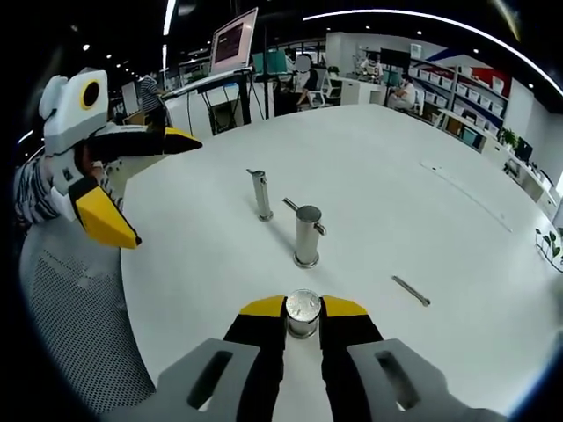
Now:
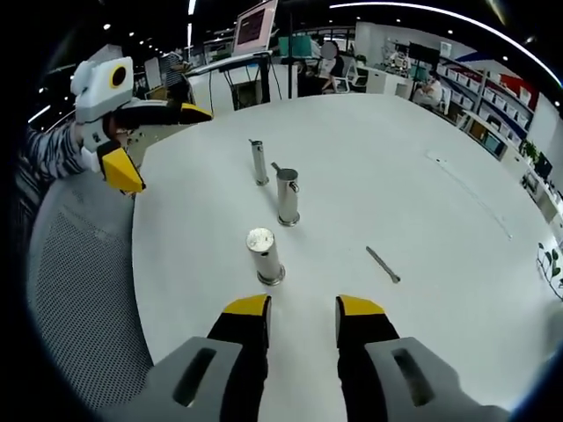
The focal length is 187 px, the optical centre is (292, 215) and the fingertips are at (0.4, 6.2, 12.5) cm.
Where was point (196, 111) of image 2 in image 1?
[182, 136]
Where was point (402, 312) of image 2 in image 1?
[434, 332]
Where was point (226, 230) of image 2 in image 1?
[236, 281]
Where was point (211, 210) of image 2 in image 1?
[213, 257]
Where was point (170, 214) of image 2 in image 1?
[165, 263]
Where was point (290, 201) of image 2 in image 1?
[311, 242]
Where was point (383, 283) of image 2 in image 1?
[414, 309]
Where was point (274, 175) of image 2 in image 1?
[288, 213]
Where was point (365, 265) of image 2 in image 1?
[393, 293]
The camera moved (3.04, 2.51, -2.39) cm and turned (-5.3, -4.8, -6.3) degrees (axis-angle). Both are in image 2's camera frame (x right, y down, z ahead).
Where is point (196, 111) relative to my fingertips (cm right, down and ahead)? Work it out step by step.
Same point in image 1: (182, 136)
Lens distortion: too large to triangulate
Depth ≈ 19.3 cm
Right of the camera ≈ -12.5 cm
Down from the camera ≈ -13.6 cm
From the fingertips = (right, down, depth) - fingertips = (-12.5, -13.6, 19.3) - (0.4, 6.2, 12.5) = (-12.9, -19.8, 6.8) cm
Between the fingers? no
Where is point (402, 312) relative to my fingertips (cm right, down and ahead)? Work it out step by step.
Same point in image 1: (434, 332)
Lens distortion: too large to triangulate
Depth ≈ 14.0 cm
Right of the camera ≈ 10.7 cm
Down from the camera ≈ 9.5 cm
From the fingertips = (right, down, depth) - fingertips = (10.7, 9.5, 14.0) - (0.4, 6.2, 12.5) = (10.3, 3.3, 1.5) cm
Between the fingers? no
